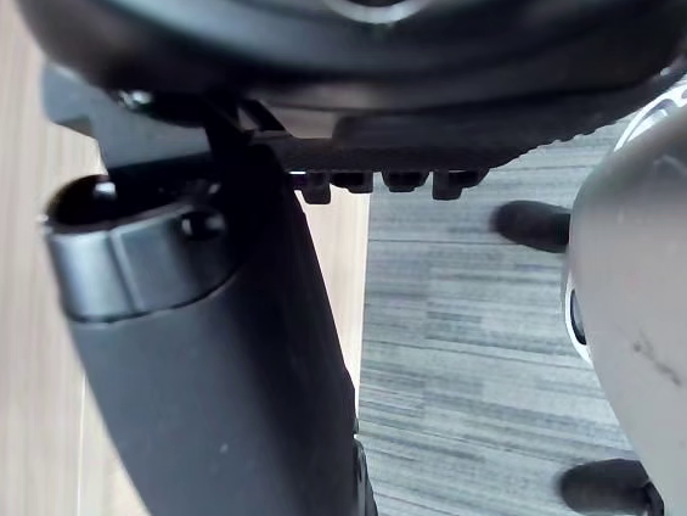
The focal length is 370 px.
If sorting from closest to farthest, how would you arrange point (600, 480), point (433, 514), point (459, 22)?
point (459, 22) < point (600, 480) < point (433, 514)

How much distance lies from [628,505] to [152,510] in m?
0.687

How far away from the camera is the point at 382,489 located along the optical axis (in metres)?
0.658

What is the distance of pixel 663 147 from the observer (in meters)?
0.140

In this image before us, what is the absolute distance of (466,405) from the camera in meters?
0.612

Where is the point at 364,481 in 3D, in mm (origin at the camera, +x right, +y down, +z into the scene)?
(5, 53, 85)

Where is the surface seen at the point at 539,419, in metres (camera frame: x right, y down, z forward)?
(0.307, 0.254, 0.567)

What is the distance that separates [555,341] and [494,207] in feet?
0.759

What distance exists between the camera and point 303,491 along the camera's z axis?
6.1 cm

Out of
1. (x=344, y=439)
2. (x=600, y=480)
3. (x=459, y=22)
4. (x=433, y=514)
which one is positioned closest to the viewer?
(x=459, y=22)

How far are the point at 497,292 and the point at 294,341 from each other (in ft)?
1.989

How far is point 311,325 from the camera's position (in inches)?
2.50

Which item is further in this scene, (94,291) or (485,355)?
(485,355)

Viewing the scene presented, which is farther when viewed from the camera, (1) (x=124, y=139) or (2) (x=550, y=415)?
(2) (x=550, y=415)

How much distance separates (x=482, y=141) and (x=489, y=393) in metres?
0.622

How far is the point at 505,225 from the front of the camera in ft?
1.984

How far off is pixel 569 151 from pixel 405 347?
41.4 cm

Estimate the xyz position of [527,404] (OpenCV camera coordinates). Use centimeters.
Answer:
(29.1, 23.4, 57.5)

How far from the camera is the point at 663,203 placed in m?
0.136

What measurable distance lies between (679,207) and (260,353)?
155 millimetres

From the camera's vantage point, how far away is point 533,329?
0.579 m

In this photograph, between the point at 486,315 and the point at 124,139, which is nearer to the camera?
the point at 124,139

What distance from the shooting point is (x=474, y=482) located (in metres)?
0.598
